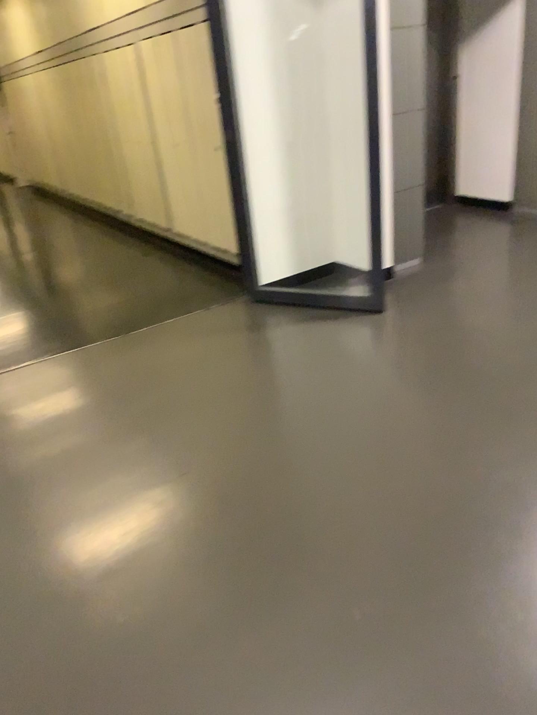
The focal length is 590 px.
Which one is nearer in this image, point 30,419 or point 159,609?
point 159,609

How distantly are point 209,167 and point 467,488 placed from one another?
3.09m

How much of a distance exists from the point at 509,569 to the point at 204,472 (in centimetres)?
118

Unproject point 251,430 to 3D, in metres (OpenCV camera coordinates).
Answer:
(-0.07, 0.36, 2.66)

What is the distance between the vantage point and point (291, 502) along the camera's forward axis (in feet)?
7.16

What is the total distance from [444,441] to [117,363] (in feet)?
6.35

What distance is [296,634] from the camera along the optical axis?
1660mm

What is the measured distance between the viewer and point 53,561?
2.03 m

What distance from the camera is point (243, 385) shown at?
3.04 meters

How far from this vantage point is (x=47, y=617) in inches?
71.5

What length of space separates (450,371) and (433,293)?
1095 millimetres

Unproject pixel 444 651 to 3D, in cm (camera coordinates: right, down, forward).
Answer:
(47, 80, 156)

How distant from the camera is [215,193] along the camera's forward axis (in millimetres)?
4363

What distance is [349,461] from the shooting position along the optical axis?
2373mm

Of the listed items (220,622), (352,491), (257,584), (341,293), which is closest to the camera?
(220,622)

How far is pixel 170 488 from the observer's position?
2.33 metres

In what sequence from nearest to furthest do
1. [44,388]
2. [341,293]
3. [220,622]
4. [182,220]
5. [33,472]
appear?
[220,622] < [33,472] < [44,388] < [341,293] < [182,220]

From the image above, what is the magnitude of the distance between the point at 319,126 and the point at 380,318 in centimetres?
140

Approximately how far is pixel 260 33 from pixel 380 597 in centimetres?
334

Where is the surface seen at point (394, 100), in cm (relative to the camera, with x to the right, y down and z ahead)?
(71, -140, 331)

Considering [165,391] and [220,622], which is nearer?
[220,622]

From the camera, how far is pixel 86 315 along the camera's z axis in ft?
13.9
